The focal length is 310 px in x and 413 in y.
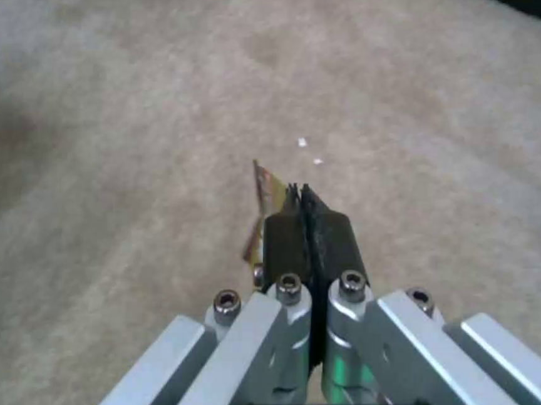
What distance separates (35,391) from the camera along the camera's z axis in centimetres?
26.0

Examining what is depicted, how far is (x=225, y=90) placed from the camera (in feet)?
1.448

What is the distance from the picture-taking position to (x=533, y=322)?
0.323 m

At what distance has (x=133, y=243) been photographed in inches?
12.96

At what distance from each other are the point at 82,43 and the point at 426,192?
1.698 feet

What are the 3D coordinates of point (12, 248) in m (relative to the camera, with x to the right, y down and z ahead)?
(-0.269, 0.036, 0.316)

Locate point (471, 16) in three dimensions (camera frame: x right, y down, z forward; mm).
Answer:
(382, -266, 575)

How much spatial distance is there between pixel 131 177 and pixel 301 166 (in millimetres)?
209

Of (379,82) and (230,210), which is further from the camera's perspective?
(379,82)

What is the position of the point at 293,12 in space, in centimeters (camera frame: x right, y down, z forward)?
(4.0, -25.1, 53.6)

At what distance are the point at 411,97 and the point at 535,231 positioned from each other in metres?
0.208

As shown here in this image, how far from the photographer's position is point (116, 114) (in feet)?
1.330

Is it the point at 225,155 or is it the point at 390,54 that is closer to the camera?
the point at 225,155

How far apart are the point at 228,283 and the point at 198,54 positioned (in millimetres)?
288

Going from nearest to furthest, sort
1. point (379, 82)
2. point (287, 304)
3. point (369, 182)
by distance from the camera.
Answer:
point (287, 304) < point (369, 182) < point (379, 82)

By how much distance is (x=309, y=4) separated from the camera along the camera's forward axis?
553 millimetres

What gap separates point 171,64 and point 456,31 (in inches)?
19.74

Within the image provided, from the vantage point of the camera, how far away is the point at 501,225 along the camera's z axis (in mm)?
375

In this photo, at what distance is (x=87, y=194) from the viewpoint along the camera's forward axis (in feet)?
1.148

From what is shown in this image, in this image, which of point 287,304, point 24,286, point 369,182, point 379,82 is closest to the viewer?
point 287,304

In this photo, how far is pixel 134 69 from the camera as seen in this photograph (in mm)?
445

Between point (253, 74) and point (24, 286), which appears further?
point (253, 74)

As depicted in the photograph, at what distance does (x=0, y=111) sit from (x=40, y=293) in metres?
0.217
